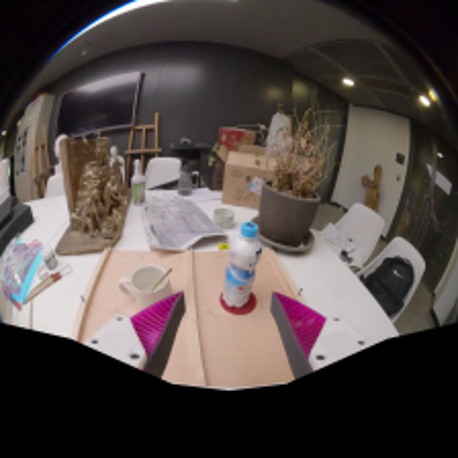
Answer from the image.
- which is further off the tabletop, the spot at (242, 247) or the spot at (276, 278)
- The spot at (242, 247)
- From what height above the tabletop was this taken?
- 13.6 inches
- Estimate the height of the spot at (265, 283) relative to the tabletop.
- 0.0 inches
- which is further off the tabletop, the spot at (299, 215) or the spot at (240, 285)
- The spot at (299, 215)
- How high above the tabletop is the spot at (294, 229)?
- 3.4 inches
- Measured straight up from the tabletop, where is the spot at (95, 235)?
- 1.0 inches
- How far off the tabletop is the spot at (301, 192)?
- 8.2 inches
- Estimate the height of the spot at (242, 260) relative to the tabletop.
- 5.7 inches
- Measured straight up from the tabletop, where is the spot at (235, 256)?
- 5.7 inches
